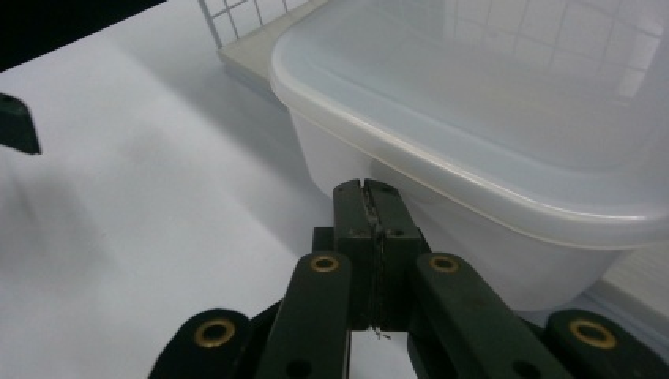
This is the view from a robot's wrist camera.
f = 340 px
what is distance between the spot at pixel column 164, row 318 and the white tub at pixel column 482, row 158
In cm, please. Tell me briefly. Straight line: 14.2 cm.
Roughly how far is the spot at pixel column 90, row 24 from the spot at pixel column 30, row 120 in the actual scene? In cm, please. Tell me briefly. Somewhere around 30.6 cm.
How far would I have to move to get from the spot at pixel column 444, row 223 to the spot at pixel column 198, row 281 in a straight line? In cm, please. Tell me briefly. Estimated: 11.7 cm.
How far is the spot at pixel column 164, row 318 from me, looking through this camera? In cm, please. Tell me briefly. 14.9 cm or so.
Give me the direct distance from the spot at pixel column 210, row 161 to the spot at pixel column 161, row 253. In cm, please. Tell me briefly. ~6.1 cm
